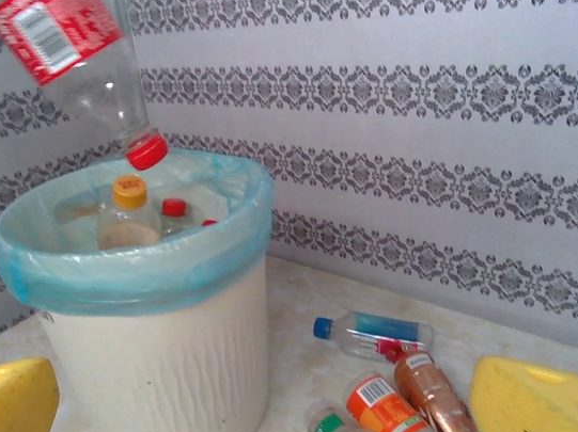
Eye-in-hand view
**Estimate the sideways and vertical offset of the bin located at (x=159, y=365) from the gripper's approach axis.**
Left: 8.9 centimeters, down: 20.4 centimeters

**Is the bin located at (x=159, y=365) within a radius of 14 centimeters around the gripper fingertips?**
No

